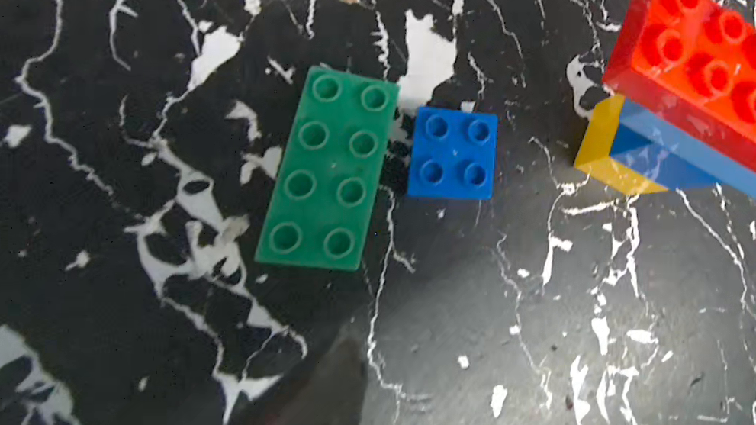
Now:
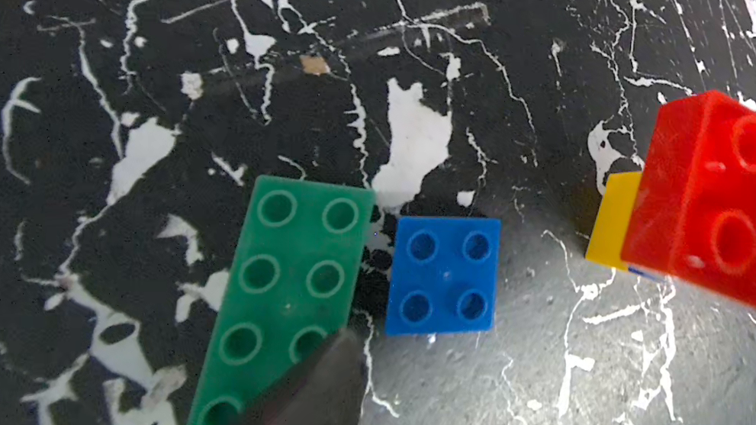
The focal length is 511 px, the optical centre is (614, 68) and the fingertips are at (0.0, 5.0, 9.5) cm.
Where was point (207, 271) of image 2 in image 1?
[264, 146]
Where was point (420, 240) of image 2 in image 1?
[436, 122]
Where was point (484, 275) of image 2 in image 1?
[486, 153]
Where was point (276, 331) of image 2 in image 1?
[326, 179]
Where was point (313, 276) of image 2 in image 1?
[354, 141]
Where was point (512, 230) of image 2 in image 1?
[505, 134]
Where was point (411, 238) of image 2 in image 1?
[429, 120]
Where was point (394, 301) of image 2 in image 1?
[414, 168]
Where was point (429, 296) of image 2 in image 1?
[442, 165]
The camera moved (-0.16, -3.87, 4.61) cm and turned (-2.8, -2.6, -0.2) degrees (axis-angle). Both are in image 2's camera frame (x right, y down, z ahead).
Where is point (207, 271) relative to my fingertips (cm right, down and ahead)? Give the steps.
In image 1: (264, 146)
Lens distortion: small
Without the rotation = (264, 146) rotated by (2.8, 2.6, 0.2) degrees = (299, 118)
Shift in y = 118 - 271 = -153 px
Pixels from centre = 118 - 68 = 50 px
Depth = (focal length * move down - pixels from centre * move ahead) / shift = (511 * (-3.87) - 50 * 4.61) / (-153) = (-1977.57 - 230.5) / (-153) = -2208.07 / (-153) = 14.4 cm
Right of the camera ~ -11.5 cm
Down from the camera ~ 5.4 cm
Offset = (right, down, depth) - fingertips = (-11.5, 5.4, 14.4) - (0.0, 5.0, 9.5) = (-11.5, 0.4, 4.9) cm
Is that point where the fingertips would close? no
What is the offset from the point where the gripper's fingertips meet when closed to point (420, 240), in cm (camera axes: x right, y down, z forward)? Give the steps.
In image 1: (436, 122)
Lens distortion: small
Without the rotation = (436, 122) rotated by (2.8, 2.6, 0.2) degrees = (462, 96)
Shift in y = 96 - 240 = -144 px
Pixels from centre = 96 - 68 = 28 px
Depth = (focal length * move down - pixels from centre * move ahead) / shift = (511 * (-3.87) - 28 * 4.61) / (-144) = (-1977.57 - 129.08) / (-144) = -2106.65 / (-144) = 14.6 cm
Right of the camera ~ -5.6 cm
Down from the camera ~ 4.6 cm
Offset = (right, down, depth) - fingertips = (-5.6, 4.6, 14.6) - (0.0, 5.0, 9.5) = (-5.6, -0.4, 5.1) cm
Is that point where the fingertips would close? no
